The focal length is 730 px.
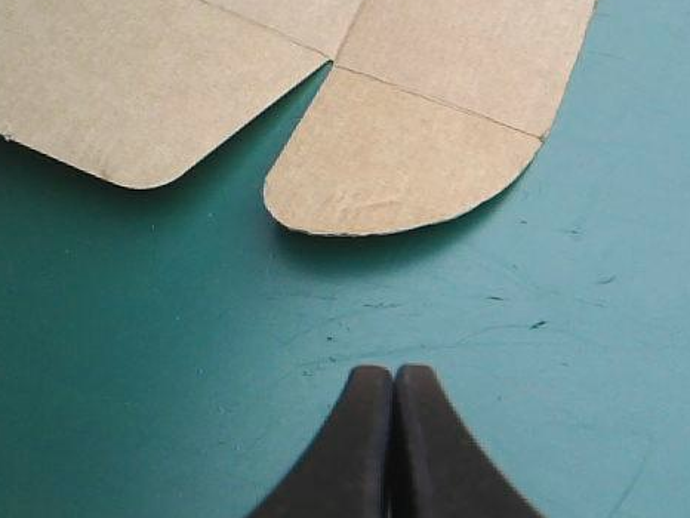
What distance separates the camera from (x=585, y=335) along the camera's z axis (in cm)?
24.7

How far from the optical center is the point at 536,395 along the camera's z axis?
0.240 m

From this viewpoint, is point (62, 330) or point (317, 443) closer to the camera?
point (317, 443)

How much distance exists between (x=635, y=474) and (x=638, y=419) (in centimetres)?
1.7

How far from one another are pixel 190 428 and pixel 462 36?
18.8 cm

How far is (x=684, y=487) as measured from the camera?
0.745ft

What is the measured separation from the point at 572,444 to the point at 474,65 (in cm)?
15.3

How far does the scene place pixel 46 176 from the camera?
28.9 centimetres

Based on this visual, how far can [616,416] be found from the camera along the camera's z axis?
236mm

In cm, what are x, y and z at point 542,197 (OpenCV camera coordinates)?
(7.3, -2.3, 26.7)

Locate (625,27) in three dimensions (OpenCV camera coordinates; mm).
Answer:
(116, -96, 294)

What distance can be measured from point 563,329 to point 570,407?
0.026 metres

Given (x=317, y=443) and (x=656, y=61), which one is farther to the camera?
(x=656, y=61)

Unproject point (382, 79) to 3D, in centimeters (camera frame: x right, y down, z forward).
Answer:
(1.5, -7.4, 29.6)

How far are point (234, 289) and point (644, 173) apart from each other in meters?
0.157

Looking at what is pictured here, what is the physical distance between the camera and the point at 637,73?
0.936 ft

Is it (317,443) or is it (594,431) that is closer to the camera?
(317,443)

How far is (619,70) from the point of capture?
0.940 feet

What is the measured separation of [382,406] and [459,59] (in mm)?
224

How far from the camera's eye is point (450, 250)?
263mm

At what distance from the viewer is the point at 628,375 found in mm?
240
